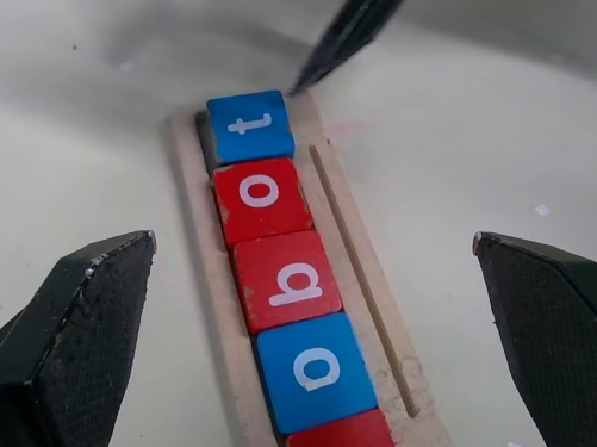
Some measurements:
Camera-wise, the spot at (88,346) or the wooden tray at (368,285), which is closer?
The spot at (88,346).
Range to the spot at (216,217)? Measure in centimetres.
16.8 centimetres.
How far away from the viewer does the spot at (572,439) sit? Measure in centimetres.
7.3 centimetres.
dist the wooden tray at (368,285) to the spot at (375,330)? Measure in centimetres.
1.5 centimetres.
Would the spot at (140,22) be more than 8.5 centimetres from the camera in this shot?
Yes.
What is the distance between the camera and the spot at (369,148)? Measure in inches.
7.4 inches.
